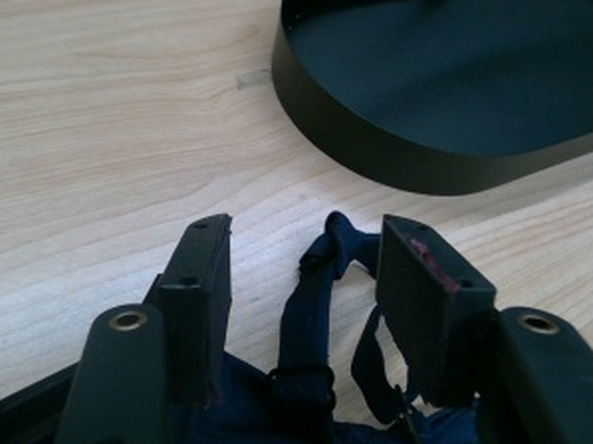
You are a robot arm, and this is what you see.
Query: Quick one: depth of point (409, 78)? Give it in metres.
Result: approx. 0.243 m
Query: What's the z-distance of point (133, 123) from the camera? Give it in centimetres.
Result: approx. 19.3 cm
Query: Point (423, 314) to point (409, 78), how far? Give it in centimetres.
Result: approx. 19.1 cm
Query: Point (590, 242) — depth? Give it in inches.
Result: approx. 8.3 in
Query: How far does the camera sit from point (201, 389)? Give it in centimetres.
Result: approx. 7.6 cm
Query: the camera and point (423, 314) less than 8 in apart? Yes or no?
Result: yes
